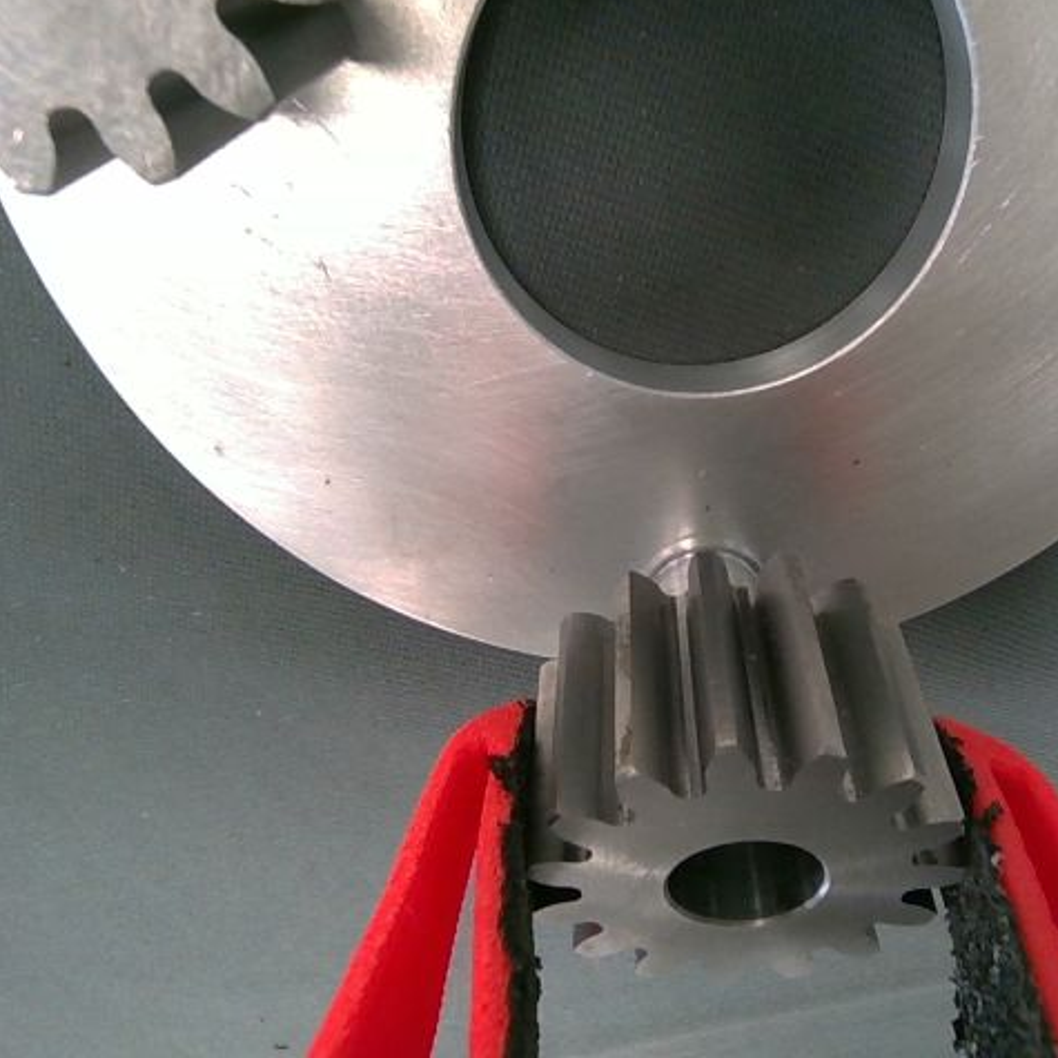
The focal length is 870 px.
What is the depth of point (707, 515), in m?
0.11
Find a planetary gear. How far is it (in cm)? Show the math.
Location: (745, 825)
Edges: (537, 756), (945, 763)
Size in pixels = sqrt((945 - 537)^2 + (763 - 756)^2) = 408 px
Physical size: about 3.7 cm
Depth = focal length * physical size / size in pixels = 870 * 3.7 / 408 = 7.9 cm
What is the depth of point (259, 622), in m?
0.12
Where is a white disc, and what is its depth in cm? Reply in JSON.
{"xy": [259, 415], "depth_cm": 9.4}
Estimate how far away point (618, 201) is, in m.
0.09
